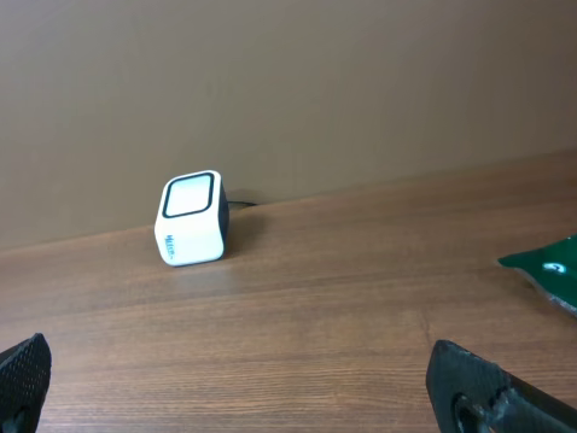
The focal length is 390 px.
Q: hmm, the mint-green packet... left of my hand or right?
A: right
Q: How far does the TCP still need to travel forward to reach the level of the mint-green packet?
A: 8.2 inches
